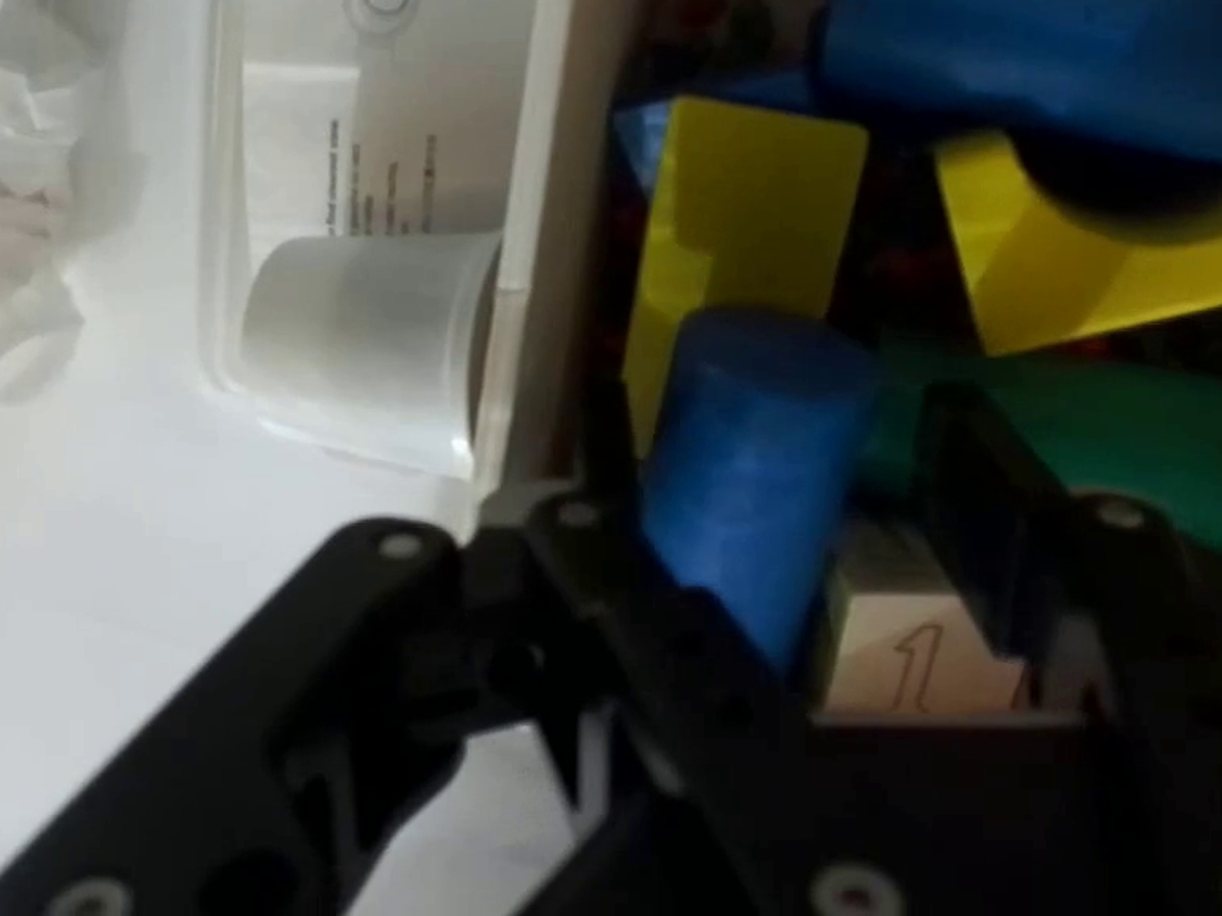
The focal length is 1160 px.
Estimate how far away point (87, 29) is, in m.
0.239
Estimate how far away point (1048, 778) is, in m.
0.090
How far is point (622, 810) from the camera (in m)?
0.088
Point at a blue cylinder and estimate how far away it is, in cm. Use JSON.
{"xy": [774, 387], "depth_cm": 15.6}
